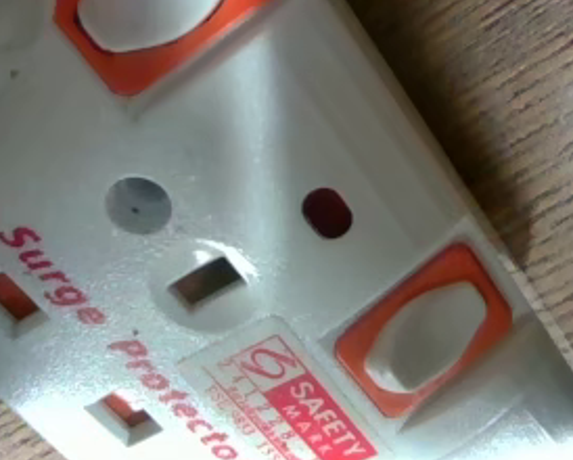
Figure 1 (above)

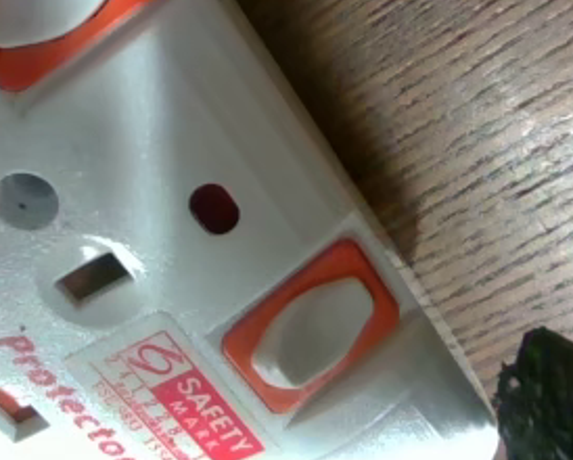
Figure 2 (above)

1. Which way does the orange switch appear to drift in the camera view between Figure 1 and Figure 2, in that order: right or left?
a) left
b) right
a
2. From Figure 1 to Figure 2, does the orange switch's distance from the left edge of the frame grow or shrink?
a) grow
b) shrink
b
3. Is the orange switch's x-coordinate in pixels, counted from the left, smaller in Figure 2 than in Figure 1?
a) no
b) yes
b
